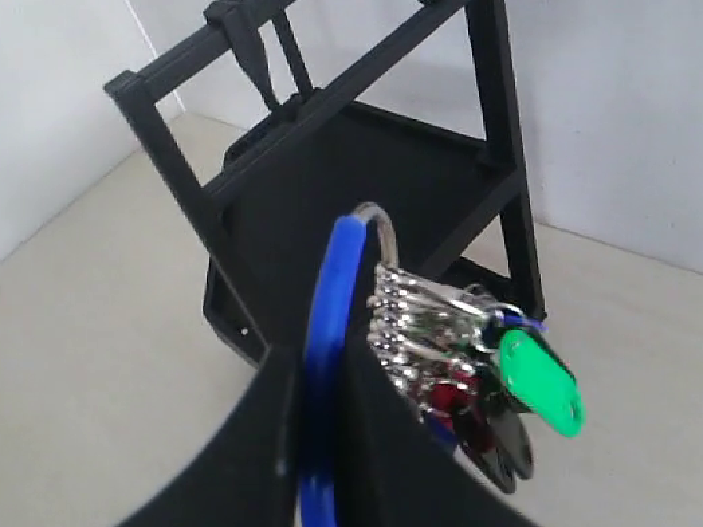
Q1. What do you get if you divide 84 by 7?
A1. It's 12.

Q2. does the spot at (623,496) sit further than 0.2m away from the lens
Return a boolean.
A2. true

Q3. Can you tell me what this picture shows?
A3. A blue-tipped gripper with a bunch of shiny rings and colorful tags is in front of a black rack on a pale surface, with light walls behind.

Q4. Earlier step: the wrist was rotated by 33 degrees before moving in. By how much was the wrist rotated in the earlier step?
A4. The wrist was rotated by 33 degrees.

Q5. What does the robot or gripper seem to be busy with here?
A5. It seems to be moving a bunch of colorful tags on metal rings near a black rack.

